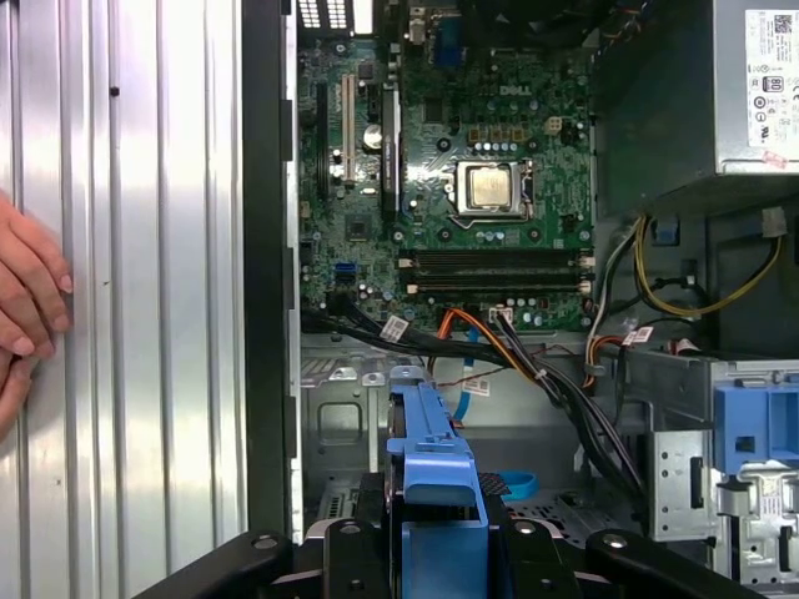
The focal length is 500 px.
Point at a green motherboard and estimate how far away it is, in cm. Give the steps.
Position in the image: (487, 230)
Endpoints: (442, 313), (448, 67)
Size in the image = √((448 - 442)² + (313 - 67)²) = 246 px
Actual size ≈ 20.6 cm
Depth = focal length · actual size / size in the image = 500 · 20.6 / 246 = 41.9 cm
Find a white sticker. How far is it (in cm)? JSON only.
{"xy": [772, 30], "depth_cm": 27.8}
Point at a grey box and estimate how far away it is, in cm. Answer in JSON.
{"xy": [676, 152], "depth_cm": 31.3}
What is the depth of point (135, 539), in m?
0.414
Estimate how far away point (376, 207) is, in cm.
40.9
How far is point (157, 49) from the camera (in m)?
0.420
